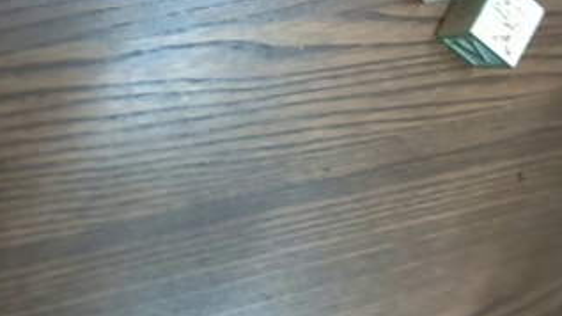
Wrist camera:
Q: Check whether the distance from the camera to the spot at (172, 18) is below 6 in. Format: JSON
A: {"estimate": false}
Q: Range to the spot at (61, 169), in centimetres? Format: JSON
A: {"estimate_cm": 23.8}
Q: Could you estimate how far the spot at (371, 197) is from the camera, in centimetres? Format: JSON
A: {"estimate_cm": 28.2}
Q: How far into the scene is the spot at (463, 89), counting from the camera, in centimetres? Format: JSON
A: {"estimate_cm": 29.1}
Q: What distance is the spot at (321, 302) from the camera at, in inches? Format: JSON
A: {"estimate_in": 11.1}
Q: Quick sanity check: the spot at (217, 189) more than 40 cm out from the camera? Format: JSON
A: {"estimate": false}
